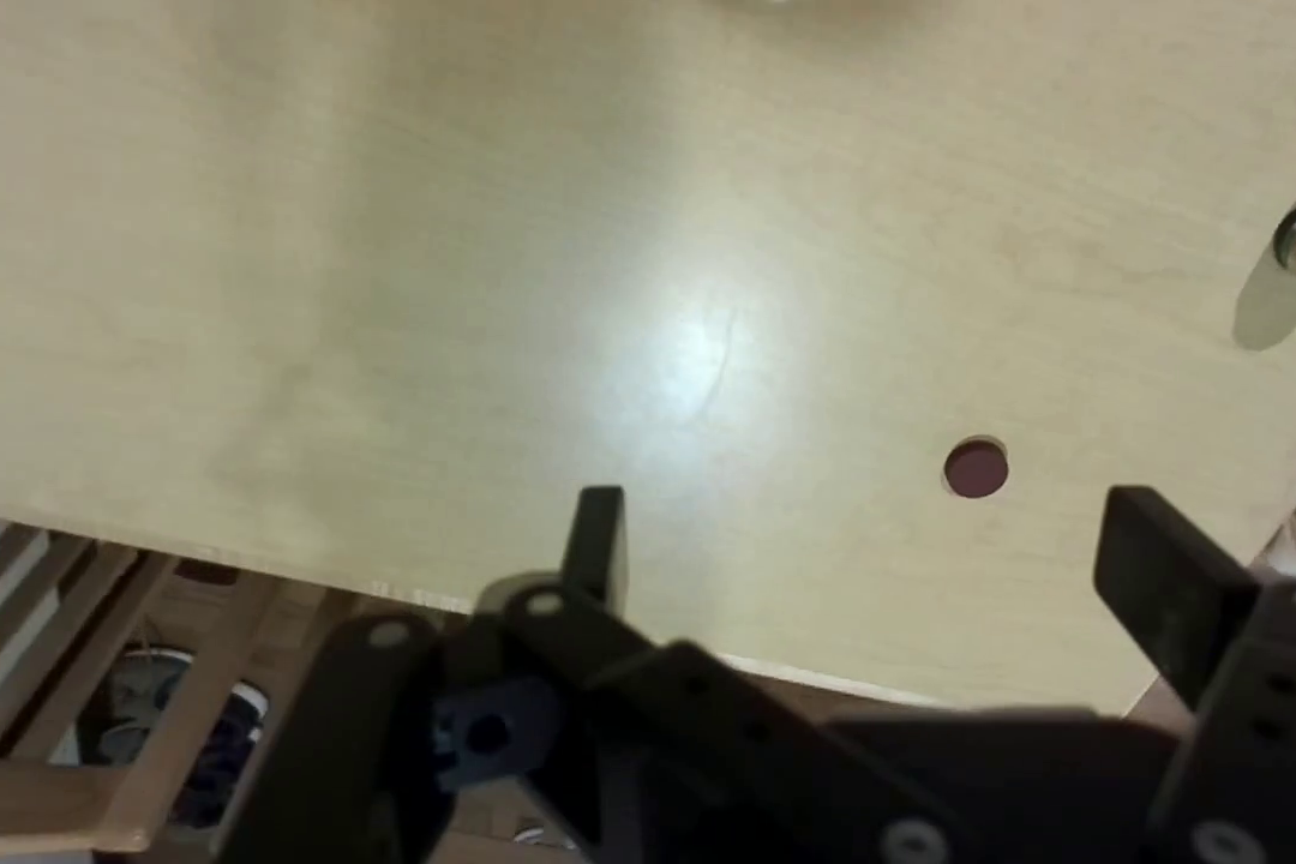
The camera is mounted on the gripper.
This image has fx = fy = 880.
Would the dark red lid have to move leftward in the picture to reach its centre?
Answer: Yes
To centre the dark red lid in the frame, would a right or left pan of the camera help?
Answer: Right
